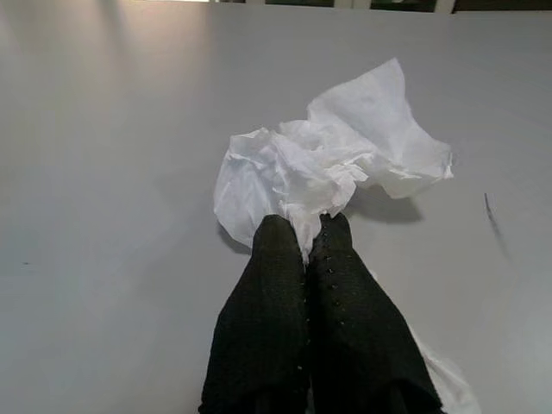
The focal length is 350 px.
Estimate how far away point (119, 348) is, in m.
0.090
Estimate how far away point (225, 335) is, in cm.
6.2
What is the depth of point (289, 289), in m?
0.064
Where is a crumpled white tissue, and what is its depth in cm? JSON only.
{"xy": [332, 168], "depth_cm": 11.8}
